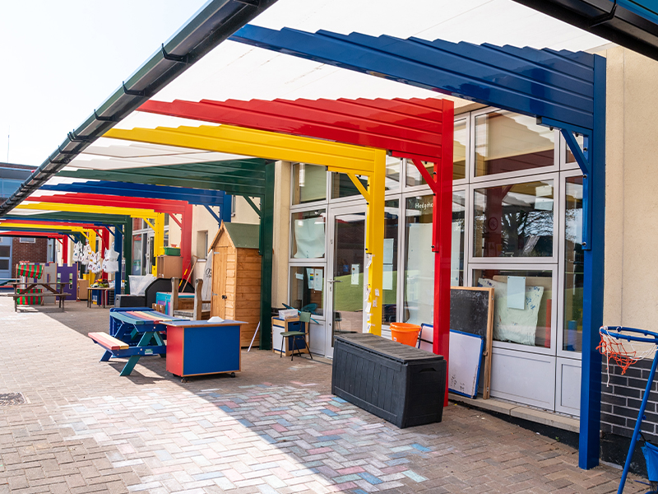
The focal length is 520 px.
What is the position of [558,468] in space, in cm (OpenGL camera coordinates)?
(198, -190, -442)

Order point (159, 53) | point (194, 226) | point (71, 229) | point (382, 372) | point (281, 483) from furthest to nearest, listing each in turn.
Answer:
point (71, 229), point (194, 226), point (382, 372), point (281, 483), point (159, 53)

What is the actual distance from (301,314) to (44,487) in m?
6.30

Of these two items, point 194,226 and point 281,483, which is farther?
point 194,226

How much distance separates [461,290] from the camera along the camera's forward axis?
6642 mm

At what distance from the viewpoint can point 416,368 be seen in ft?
17.8

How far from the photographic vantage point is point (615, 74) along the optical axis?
15.7 ft

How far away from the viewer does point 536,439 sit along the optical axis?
522 centimetres

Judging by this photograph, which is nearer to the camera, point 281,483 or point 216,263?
point 281,483

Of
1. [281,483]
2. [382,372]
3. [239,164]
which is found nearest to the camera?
[281,483]

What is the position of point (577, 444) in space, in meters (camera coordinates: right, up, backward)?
(2.41, -1.91, -4.97)

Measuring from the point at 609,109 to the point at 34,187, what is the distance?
27.4ft

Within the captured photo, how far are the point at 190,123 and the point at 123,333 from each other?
220 inches

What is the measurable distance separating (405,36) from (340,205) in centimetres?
584

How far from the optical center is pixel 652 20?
7.50ft

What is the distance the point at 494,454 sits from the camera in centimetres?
471

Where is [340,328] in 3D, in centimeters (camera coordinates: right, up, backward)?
(22, -147, -940)

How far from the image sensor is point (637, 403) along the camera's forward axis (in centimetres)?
444

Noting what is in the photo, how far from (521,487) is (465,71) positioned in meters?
3.25

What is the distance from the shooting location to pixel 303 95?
4898 mm

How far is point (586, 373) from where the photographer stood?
14.6 ft

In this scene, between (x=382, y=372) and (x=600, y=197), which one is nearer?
(x=600, y=197)

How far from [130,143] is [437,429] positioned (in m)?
4.90
